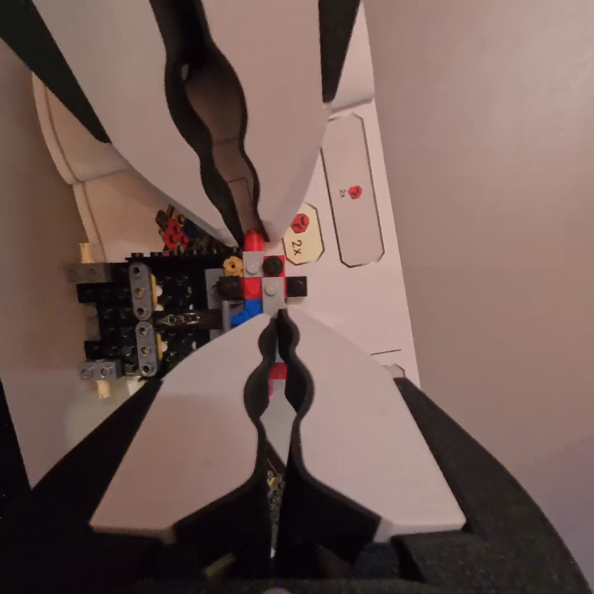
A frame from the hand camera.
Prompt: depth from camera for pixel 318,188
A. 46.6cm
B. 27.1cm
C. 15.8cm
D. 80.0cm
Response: C. 15.8cm

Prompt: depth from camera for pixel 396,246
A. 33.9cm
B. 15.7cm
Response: B. 15.7cm

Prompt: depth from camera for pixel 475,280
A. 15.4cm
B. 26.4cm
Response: A. 15.4cm

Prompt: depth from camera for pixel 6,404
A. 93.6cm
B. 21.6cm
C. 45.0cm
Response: B. 21.6cm

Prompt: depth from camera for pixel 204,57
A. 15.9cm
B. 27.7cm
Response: A. 15.9cm

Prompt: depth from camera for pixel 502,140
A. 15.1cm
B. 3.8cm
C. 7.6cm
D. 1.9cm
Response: A. 15.1cm

